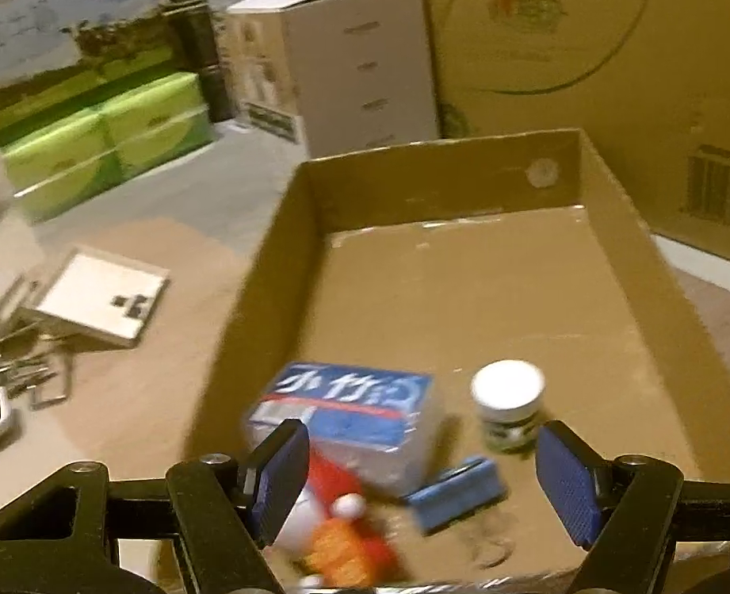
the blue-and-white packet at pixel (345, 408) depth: 258 mm
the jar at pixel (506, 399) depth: 250 mm
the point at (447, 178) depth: 431 mm
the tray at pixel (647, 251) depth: 282 mm
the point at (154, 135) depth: 674 mm
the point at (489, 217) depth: 441 mm
